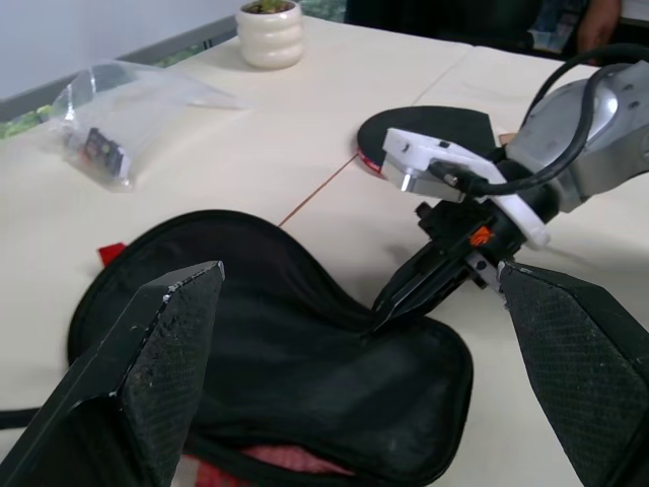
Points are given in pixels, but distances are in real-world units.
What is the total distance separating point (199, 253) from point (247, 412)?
0.436 feet

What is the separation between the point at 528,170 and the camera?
22.9cm

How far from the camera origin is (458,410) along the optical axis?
8.76 inches

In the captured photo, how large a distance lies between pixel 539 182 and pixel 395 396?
14.0 cm

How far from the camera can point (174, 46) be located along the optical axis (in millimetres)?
754

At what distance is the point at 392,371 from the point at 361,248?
10.7cm

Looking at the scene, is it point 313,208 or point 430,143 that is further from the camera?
point 313,208

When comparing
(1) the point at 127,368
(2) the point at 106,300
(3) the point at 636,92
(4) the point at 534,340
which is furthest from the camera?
(2) the point at 106,300

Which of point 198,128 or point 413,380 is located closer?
point 413,380

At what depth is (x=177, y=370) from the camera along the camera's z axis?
0.074 m

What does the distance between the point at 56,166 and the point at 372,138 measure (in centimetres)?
33.8

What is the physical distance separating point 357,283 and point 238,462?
0.456 ft

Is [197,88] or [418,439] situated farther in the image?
[197,88]

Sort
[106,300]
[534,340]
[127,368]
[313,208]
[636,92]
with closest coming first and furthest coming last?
1. [127,368]
2. [534,340]
3. [636,92]
4. [106,300]
5. [313,208]

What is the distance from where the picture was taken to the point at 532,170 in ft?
0.740

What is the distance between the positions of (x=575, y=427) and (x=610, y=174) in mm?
203

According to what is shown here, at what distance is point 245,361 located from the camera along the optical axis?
248 mm

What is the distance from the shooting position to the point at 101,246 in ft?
1.067

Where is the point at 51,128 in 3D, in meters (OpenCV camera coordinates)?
(-0.302, -0.130, 0.439)

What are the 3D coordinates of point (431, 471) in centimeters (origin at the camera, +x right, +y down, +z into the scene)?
(5.5, 11.5, 20.2)

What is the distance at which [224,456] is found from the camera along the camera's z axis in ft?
0.656

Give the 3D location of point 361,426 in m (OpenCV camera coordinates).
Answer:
(0.021, 0.100, 0.220)

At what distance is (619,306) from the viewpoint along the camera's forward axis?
70 mm
